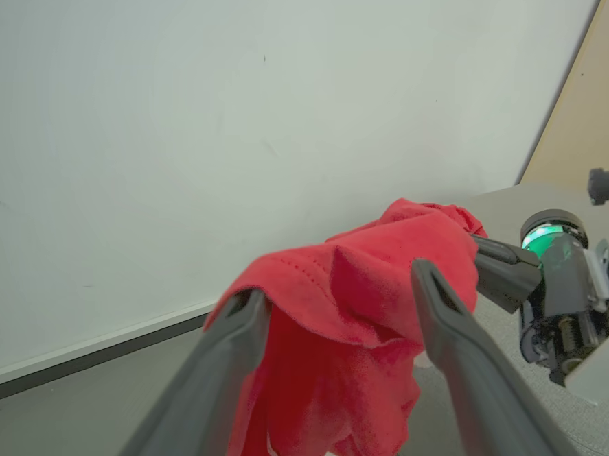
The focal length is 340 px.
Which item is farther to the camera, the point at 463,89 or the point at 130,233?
the point at 463,89

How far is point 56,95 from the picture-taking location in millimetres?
493

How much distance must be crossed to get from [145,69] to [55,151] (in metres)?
0.179

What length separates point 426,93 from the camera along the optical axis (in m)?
0.905

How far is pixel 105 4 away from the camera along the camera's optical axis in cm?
47.8

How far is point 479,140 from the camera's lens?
1.169 metres

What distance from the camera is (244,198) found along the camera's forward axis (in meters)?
0.738

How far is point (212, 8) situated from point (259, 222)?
16.26 inches

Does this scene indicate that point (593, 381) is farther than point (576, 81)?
No

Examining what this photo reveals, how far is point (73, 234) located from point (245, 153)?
0.329 metres

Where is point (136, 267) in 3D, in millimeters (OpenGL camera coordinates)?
(-322, -76, -671)

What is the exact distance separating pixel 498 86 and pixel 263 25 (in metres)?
0.878

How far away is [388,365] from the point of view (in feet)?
0.436

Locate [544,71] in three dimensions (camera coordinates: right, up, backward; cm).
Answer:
(91.3, 60.2, -120.5)

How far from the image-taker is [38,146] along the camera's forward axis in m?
0.507

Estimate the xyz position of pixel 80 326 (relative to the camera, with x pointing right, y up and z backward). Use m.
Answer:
(-0.425, -0.189, -0.658)

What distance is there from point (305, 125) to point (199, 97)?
230mm

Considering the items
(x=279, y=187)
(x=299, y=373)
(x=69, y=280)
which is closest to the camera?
(x=299, y=373)

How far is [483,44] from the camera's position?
94.1cm

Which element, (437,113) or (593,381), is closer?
(593,381)

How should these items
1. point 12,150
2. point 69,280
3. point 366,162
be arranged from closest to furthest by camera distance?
1. point 12,150
2. point 69,280
3. point 366,162

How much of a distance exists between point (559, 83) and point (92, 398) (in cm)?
188.2

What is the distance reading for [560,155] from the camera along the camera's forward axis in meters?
1.294
